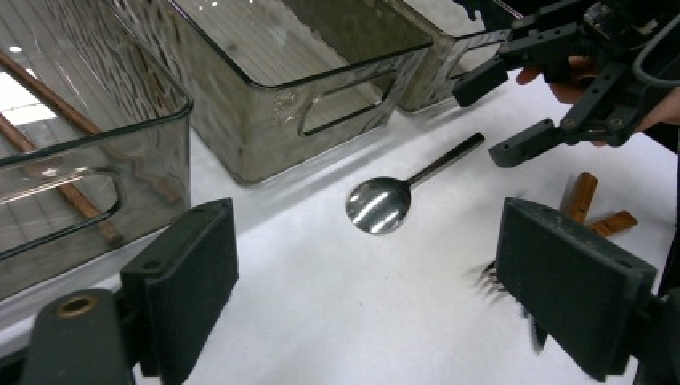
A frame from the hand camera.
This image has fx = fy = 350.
**Distance to the bin seen at (103,172) exceeds distance to pixel (557,295) by how much? [inches]**
2.1

**Distance to pixel (396,90) exceeds distance to pixel (244,153) by how much? [inches]**
2.6

**Distance to pixel (324,166) exceeds distance to the chopsticks seen at (80,199) by how much? [inches]**
2.9

**Distance to pixel (552,34) exceeds distance to pixel (89,199) by how much? [inches]**
2.2

**Checking: how far is pixel (379,29) from my camera right now? [inches]**
11.2

**Now find how far the bin seen at (103,172) is from the chopsticks seen at (80,199). [inches]**
2.5

